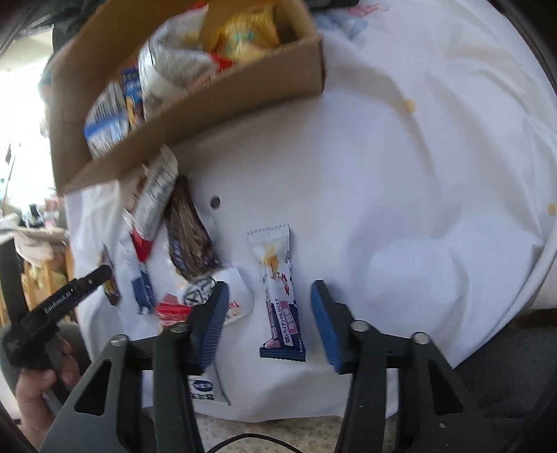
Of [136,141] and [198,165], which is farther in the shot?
[198,165]

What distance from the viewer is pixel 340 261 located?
130 mm

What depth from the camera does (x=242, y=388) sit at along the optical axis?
0.461 feet

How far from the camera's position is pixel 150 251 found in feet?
0.62

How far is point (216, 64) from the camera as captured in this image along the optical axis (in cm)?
10.8

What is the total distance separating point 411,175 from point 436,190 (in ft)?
0.07

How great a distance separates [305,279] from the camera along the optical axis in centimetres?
13.7

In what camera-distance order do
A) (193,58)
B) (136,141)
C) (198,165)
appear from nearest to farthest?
(193,58)
(136,141)
(198,165)

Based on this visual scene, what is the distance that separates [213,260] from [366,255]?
10.8 centimetres

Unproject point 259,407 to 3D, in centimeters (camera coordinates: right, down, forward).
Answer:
(-0.9, 14.8, 13.7)

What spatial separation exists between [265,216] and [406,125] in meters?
0.12

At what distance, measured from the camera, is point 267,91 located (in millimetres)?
117

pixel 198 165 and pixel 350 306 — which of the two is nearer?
pixel 350 306

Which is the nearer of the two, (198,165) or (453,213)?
(453,213)

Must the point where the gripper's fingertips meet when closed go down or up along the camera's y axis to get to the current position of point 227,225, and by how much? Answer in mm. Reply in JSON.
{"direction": "up", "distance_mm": 41}

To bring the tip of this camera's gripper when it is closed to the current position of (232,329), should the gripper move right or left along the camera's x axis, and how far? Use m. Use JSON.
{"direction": "left", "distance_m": 0.030}

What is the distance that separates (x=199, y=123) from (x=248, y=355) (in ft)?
0.58

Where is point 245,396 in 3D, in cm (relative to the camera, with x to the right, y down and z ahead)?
(-2.0, 13.7, 14.0)

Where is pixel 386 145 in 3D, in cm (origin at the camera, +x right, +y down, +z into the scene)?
(7.8, -5.8, 12.1)

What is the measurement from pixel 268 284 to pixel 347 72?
173 millimetres

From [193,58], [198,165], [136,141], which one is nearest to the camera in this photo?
[193,58]

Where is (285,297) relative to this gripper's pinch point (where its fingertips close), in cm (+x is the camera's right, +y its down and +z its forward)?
(0.8, 0.5, 0.3)

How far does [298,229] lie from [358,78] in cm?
12.8

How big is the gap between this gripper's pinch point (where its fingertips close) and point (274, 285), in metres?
0.006

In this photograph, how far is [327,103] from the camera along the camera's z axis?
0.14m

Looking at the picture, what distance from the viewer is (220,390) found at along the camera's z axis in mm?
144

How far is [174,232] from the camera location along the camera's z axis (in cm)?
17.3
